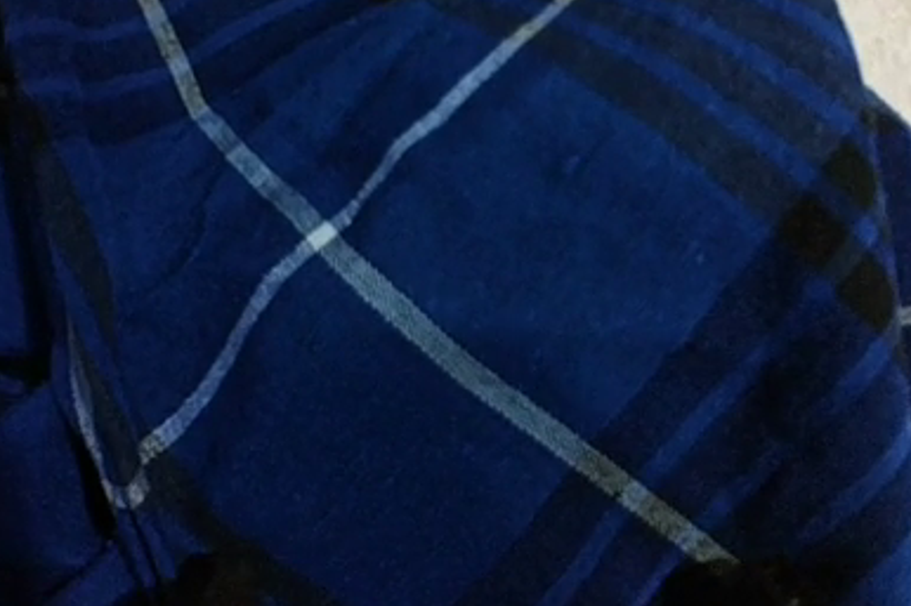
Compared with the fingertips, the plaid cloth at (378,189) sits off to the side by 1.6 centimeters left.
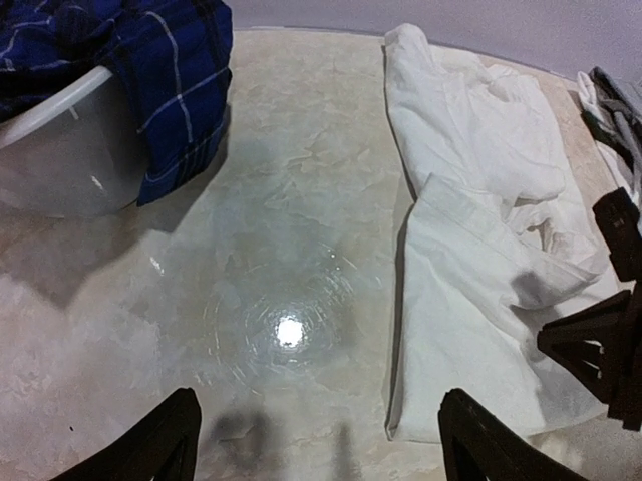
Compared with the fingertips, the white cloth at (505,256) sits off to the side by 15.9 centimeters right.
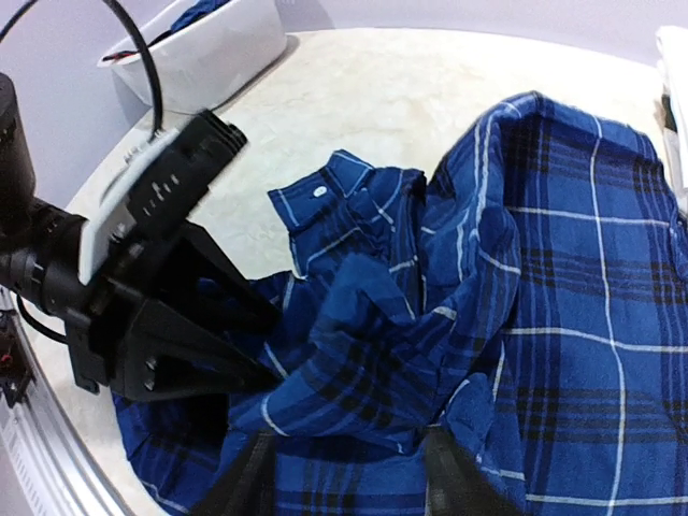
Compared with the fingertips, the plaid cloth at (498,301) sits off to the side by 8.2 centimeters right.
